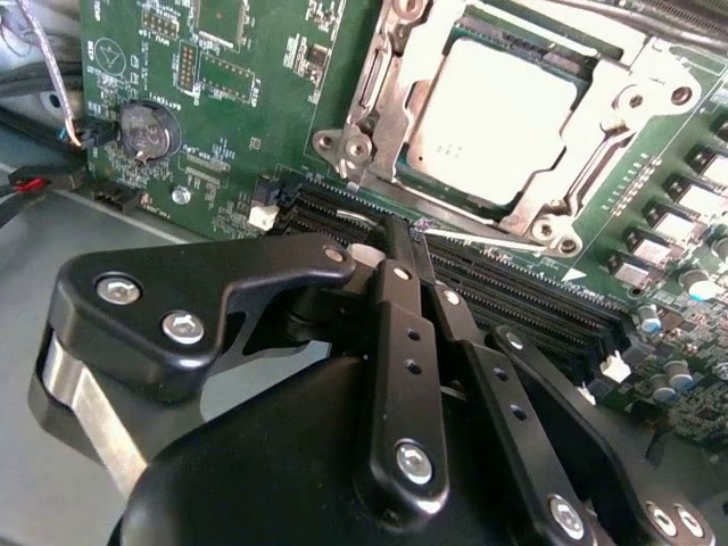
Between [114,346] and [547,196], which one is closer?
[114,346]

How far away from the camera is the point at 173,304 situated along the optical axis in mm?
75

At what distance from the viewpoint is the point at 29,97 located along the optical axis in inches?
7.75

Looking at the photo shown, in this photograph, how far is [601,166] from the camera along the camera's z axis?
13.8cm

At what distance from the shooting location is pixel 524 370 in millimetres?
107

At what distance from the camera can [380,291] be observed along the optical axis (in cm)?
10.6

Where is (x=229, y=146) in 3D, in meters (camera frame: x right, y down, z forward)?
(-0.051, -0.047, 0.170)

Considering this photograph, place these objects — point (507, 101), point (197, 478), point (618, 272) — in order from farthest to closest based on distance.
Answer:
point (618, 272), point (507, 101), point (197, 478)

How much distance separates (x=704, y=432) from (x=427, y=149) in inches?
6.95

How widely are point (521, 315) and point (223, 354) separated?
12.8cm

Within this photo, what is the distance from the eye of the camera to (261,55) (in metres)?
0.148

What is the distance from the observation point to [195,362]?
0.068 m

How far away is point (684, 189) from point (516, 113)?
0.057m

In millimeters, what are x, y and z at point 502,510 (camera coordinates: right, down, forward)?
(22, 37, 69)

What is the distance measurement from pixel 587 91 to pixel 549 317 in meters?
0.085

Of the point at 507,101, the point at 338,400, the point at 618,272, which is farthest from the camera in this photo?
the point at 618,272

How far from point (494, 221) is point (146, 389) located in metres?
0.124

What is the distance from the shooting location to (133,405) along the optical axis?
67 millimetres

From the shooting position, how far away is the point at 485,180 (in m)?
0.146

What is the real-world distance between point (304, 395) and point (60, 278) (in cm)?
4.2

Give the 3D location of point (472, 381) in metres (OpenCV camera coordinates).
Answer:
(0.022, 0.023, 0.091)

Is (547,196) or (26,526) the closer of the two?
(26,526)

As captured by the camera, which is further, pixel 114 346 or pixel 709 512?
pixel 709 512
